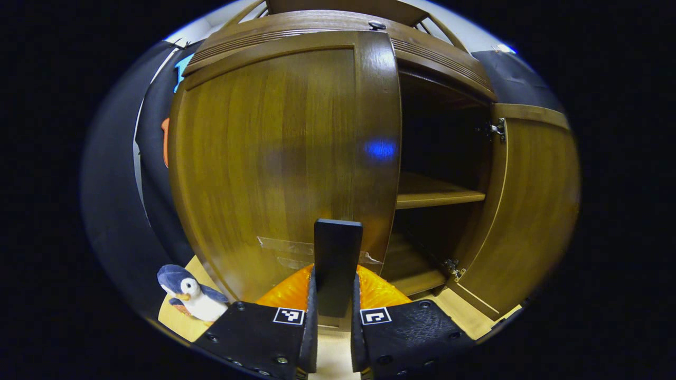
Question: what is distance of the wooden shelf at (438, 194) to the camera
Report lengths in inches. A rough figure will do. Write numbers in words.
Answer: ten inches

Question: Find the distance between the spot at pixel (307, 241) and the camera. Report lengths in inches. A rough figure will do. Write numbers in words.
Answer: six inches

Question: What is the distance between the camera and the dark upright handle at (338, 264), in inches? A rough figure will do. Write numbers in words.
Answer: four inches

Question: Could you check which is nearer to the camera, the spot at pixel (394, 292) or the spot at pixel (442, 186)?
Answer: the spot at pixel (394, 292)

